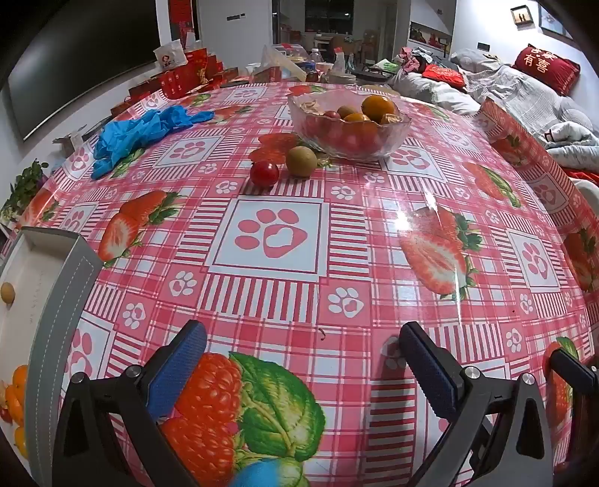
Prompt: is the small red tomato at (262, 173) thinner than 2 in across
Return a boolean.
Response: true

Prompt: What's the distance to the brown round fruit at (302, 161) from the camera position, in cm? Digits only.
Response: 17.4

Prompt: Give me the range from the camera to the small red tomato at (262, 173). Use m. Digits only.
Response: 0.167

